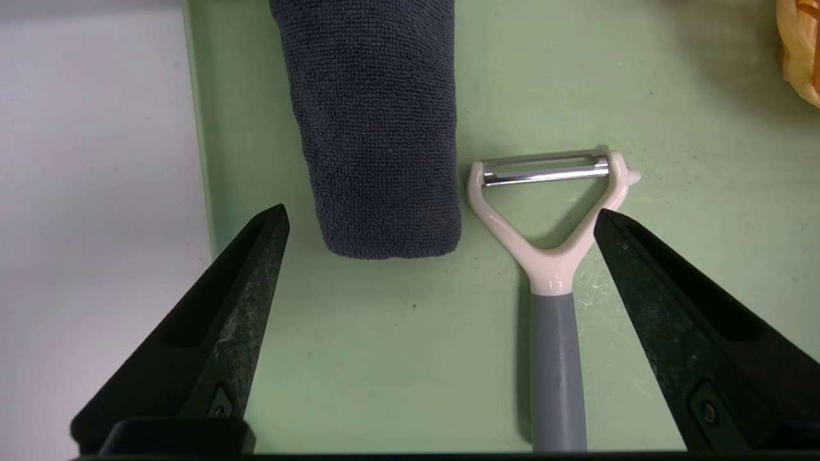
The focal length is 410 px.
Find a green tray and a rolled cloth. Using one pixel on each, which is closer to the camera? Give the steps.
Green tray: pixel (359, 358), depth ≈ 20.0 cm
Rolled cloth: pixel (378, 129), depth ≈ 13.8 cm
Depths: 13.8 < 20.0
Closer to the camera: rolled cloth
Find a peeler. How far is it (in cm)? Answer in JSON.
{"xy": [554, 256], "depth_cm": 17.4}
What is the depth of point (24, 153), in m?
0.196
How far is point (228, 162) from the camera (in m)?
0.189
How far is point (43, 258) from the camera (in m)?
0.204
